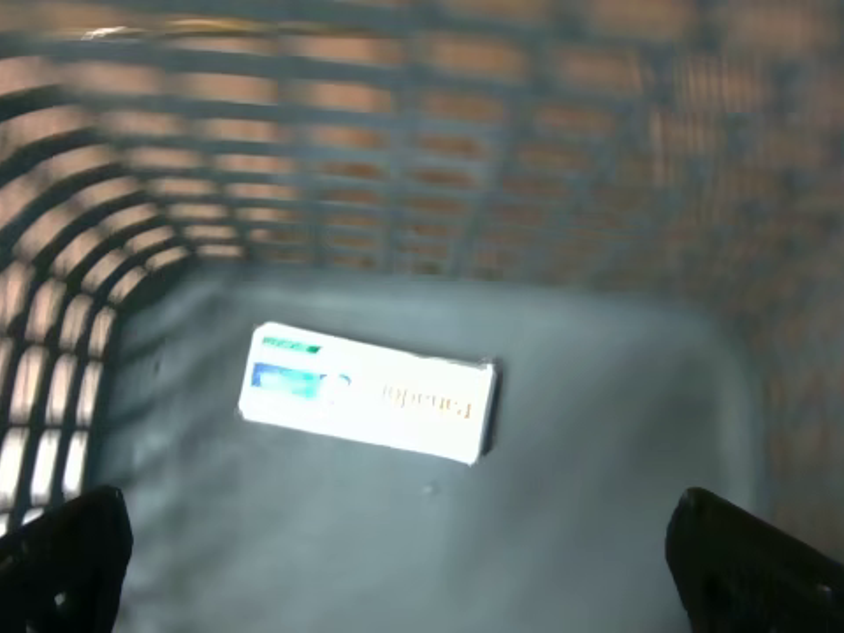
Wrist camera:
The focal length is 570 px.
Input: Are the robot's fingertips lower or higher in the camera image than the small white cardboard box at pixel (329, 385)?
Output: Lower.
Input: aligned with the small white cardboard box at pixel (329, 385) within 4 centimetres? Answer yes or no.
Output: No.
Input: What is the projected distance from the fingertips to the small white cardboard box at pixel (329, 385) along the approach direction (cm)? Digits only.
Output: 18.1
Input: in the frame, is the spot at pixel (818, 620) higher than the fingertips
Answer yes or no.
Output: No.
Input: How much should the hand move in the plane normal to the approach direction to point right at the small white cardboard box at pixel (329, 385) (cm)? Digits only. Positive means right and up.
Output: [-3.4, -9.1]
